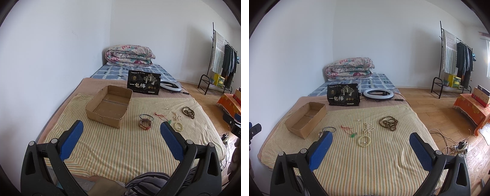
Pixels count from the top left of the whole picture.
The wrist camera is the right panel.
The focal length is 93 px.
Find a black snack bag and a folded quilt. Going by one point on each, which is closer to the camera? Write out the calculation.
Black snack bag: at (343, 94), depth ≈ 62.7 cm
Folded quilt: at (349, 68), depth ≈ 127.6 cm
Comparison: 62.7 < 127.6
Answer: black snack bag
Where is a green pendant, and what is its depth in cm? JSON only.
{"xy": [353, 135], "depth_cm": 40.2}
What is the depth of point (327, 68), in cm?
121.2
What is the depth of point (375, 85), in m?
1.072
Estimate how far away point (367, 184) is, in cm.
21.0
